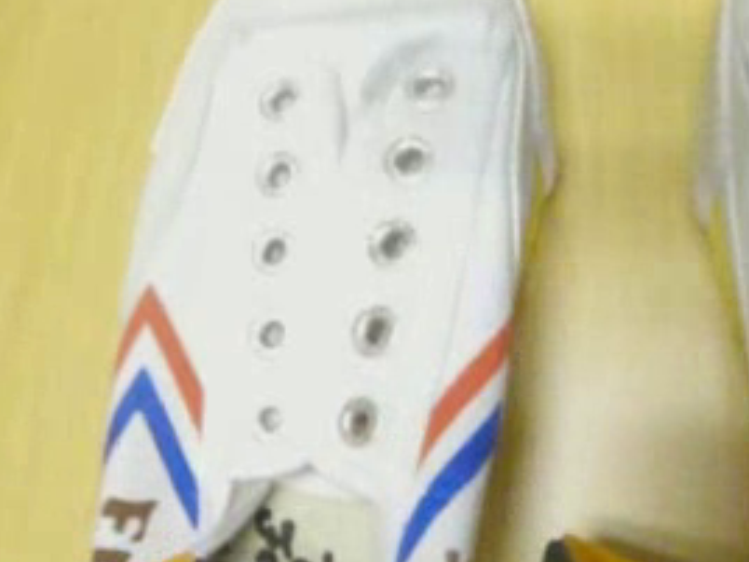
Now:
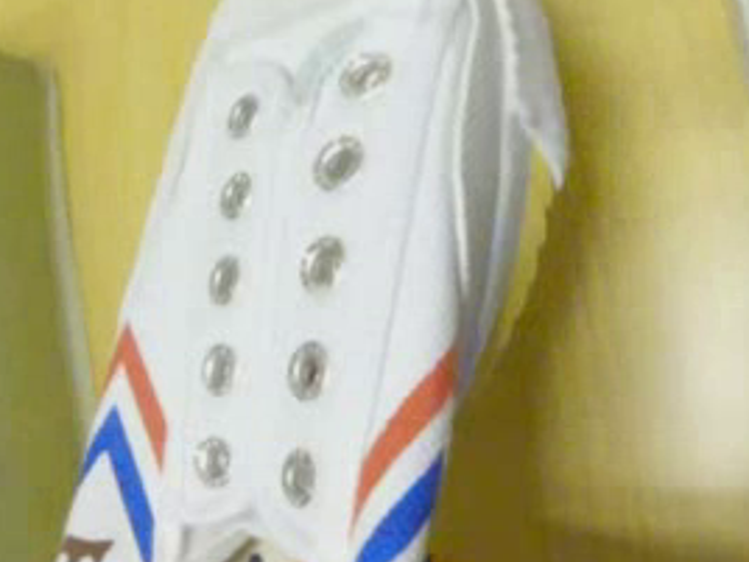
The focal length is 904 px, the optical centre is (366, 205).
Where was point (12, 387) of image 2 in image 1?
out of view
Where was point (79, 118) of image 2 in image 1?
out of view
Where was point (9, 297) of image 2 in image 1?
out of view
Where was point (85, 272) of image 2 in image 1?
out of view
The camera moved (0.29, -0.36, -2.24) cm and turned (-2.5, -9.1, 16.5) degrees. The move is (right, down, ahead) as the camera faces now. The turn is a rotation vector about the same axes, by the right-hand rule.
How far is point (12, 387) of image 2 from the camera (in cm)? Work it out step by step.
Match in image 1: out of view, so can't triangulate
Estimated depth ≈ 25.5 cm
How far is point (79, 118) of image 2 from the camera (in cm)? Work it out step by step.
Match in image 1: out of view, so can't triangulate
Estimated depth ≈ 30.7 cm
